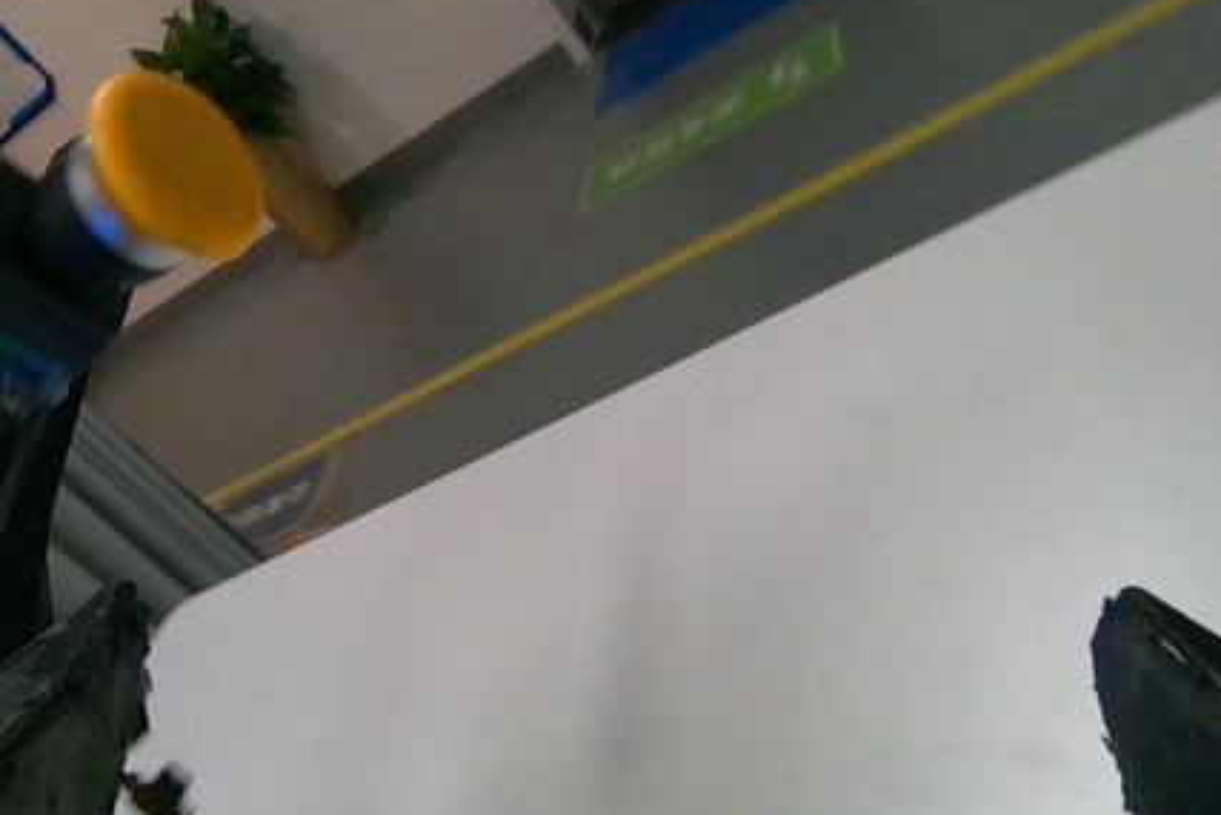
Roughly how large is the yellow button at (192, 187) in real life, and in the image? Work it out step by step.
Physical size ≈ 3.7 cm
Edge pixels: (97, 91), (250, 245)
Size in the image = √((250 − 97)² + (245 − 91)²) = 217 px
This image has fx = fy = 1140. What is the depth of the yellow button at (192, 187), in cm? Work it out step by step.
Depth = focal length × physical size ÷ size in the image = 1140 × 3.7 ÷ 217 = 19.4 cm
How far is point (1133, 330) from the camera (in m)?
0.481
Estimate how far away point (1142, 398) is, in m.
0.453
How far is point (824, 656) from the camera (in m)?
0.464
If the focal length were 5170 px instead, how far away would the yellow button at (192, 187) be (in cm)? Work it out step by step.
Depth = focal length × physical size ÷ size in the image = 5170 × 3.7 ÷ 217 = 88.2 cm
